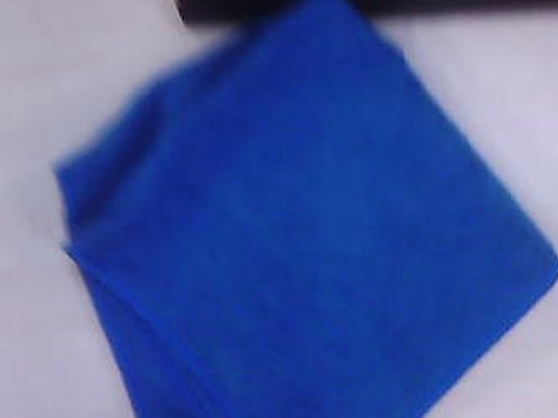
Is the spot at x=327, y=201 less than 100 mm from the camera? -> No
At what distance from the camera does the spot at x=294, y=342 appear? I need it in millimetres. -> Looks like 304 mm.
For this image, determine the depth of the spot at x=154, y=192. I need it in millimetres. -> That's 308 mm.
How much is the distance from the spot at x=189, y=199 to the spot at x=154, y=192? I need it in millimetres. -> Close to 14 mm.
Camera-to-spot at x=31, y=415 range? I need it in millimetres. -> Its depth is about 323 mm.
